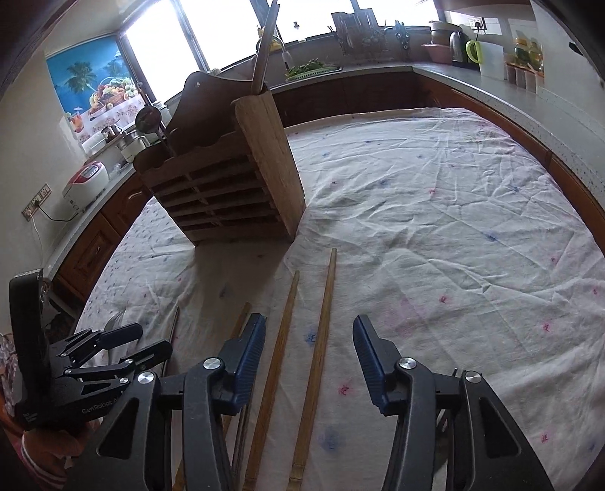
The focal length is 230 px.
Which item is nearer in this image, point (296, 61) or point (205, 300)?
point (205, 300)

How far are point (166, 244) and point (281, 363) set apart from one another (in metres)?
0.258

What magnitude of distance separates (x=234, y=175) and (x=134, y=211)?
3.767ft

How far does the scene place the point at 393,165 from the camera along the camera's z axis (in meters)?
0.260

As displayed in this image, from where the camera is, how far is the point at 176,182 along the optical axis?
191mm

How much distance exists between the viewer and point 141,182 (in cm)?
96.9

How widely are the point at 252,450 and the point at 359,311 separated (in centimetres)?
12.3

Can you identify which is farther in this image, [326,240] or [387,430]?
[326,240]

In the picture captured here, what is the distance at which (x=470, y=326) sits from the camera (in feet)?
0.402

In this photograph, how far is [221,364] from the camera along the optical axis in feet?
0.245

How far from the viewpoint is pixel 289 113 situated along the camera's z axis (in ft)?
3.401

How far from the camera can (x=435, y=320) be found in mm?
135

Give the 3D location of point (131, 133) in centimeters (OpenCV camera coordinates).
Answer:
(-113.2, -80.5, 100.7)

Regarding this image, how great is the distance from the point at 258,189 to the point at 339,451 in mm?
196

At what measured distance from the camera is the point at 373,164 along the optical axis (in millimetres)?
273

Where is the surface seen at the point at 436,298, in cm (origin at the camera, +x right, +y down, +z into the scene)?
(9.0, 2.7, 14.4)

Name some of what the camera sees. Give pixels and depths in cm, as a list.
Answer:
- chopsticks (321, 340): 15.1 cm
